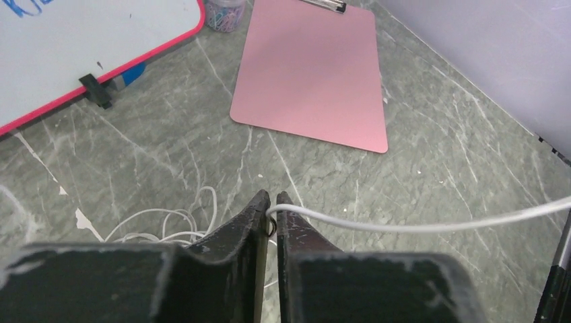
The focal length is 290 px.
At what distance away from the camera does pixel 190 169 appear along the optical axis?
31.9 centimetres

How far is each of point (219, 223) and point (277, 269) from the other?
0.273m

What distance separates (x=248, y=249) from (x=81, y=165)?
0.289 meters

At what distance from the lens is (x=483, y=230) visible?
386mm

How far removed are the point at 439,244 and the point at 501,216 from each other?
12.1 centimetres

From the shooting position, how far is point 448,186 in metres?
0.404

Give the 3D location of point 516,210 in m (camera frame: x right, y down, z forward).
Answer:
(0.337, 0.069, 0.418)

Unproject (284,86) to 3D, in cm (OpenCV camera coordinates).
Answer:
(0.0, -10.7, 40.5)

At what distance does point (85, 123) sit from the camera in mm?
311

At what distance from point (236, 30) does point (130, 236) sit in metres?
0.320

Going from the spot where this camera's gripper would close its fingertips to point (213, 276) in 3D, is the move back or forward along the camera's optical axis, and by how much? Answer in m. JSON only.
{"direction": "back", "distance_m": 0.106}

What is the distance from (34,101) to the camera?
270 mm

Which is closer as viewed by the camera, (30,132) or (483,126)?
(30,132)

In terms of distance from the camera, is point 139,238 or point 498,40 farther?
point 498,40

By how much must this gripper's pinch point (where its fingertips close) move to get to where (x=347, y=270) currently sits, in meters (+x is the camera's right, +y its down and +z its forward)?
(0.013, -0.005, -0.117)

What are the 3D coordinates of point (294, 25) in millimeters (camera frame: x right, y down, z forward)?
(16, -222, 468)

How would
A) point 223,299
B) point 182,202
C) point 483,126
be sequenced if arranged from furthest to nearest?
point 483,126
point 182,202
point 223,299

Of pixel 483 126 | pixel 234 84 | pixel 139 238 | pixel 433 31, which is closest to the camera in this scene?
pixel 139 238

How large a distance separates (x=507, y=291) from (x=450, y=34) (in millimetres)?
464

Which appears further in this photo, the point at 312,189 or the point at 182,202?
the point at 312,189

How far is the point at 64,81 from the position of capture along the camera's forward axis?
28.1 cm

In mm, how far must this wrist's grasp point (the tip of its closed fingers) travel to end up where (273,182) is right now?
189

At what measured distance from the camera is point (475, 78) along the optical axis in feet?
1.887

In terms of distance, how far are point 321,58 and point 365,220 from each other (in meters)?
0.256

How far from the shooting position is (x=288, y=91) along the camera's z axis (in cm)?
40.2

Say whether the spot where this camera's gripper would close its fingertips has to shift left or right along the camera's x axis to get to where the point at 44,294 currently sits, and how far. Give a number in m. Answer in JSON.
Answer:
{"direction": "left", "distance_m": 0.020}

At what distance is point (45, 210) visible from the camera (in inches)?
10.44
